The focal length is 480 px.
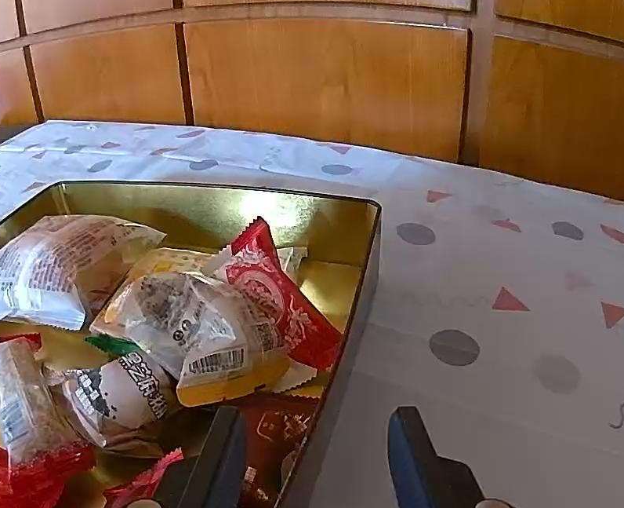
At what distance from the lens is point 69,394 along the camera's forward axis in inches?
7.79

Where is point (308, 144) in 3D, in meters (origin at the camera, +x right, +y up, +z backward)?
(-0.004, 0.122, -0.525)

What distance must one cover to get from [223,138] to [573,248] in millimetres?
399

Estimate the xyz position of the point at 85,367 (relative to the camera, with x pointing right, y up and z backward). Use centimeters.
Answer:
(-13.5, -6.5, -25.8)

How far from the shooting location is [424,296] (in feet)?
1.004

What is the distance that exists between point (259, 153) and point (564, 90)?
0.328m

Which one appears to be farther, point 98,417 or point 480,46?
point 480,46

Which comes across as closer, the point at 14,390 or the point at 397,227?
the point at 14,390

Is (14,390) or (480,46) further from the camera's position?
(480,46)

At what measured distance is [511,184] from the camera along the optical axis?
446 mm

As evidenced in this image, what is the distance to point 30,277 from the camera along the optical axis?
23.8cm

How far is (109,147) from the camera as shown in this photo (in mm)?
570

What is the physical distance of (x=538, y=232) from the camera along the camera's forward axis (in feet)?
1.219

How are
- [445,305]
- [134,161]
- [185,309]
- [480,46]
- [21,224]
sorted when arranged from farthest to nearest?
[134,161]
[480,46]
[21,224]
[445,305]
[185,309]

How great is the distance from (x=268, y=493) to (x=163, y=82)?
60.3 cm

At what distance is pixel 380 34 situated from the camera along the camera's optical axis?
47.9 centimetres

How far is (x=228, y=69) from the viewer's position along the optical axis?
1.895ft

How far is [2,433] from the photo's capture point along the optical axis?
174 mm

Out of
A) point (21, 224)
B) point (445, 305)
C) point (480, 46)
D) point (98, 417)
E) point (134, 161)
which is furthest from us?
point (134, 161)

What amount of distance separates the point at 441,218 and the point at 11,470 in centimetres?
34.7

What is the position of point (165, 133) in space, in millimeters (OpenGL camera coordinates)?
(-190, 158, -593)

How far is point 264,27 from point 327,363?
17.41 inches

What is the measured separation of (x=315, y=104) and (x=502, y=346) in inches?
15.19
